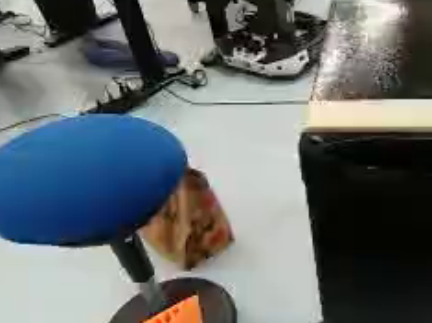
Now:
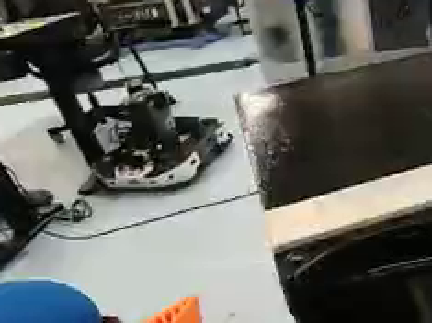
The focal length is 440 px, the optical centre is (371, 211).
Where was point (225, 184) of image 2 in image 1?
hidden
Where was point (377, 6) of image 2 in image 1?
out of view
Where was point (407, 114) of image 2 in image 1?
out of view
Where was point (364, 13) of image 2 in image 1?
out of view
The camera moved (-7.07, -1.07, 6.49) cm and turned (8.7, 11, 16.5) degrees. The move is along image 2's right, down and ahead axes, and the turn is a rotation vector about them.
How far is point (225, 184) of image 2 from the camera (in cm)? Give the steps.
Match in image 1: hidden, so can't triangulate
Depth ≈ 211.5 cm
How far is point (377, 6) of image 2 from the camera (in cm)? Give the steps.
Match in image 1: out of view, so can't triangulate
Depth ≈ 304.5 cm
